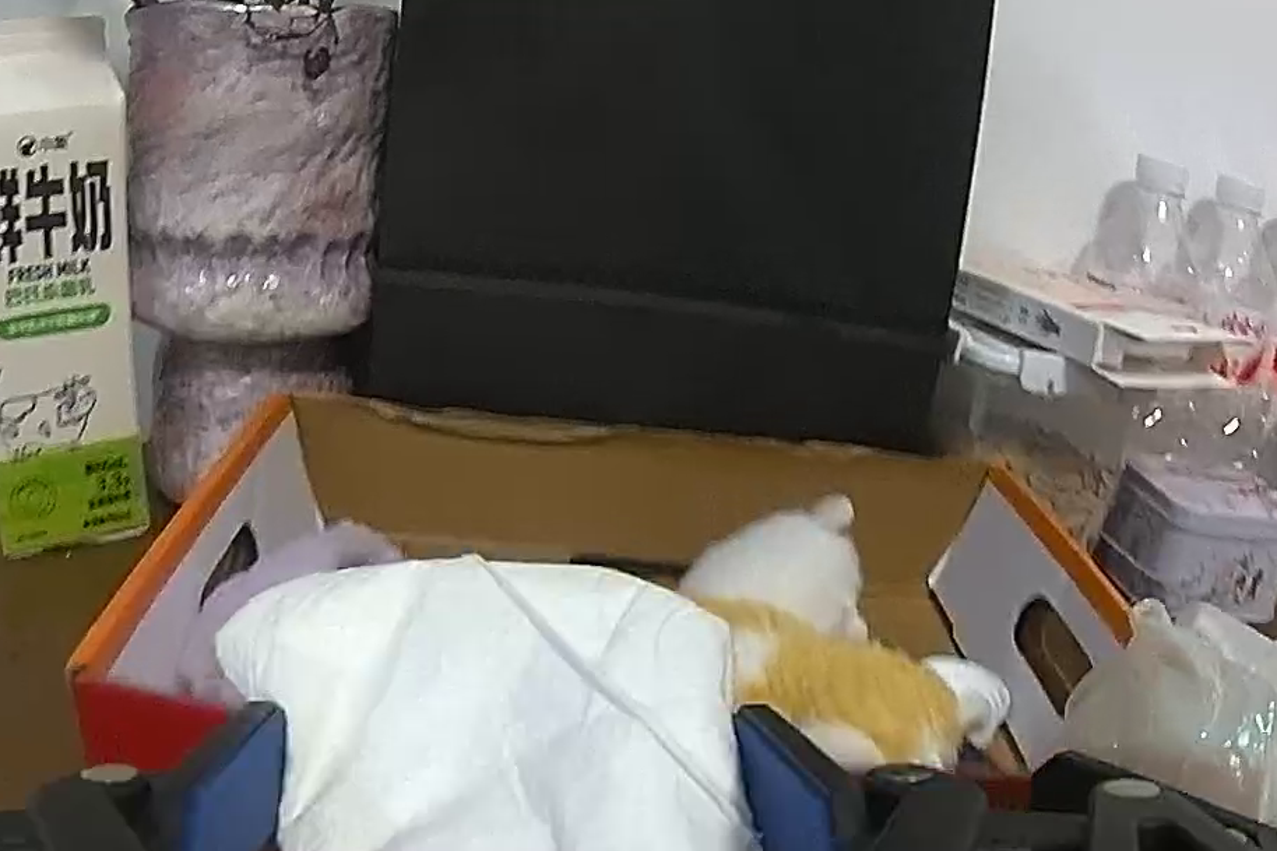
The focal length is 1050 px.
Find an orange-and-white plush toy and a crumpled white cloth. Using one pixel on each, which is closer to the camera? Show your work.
Orange-and-white plush toy: pixel (827, 658), depth ≈ 28.0 cm
Crumpled white cloth: pixel (500, 767), depth ≈ 13.7 cm
Depths: 13.7 < 28.0
Closer to the camera: crumpled white cloth
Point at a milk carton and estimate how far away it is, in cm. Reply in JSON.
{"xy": [48, 280], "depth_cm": 39.9}
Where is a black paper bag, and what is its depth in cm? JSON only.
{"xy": [686, 126], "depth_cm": 41.5}
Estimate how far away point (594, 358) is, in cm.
45.0
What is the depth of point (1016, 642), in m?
0.383
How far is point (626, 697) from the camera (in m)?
0.145
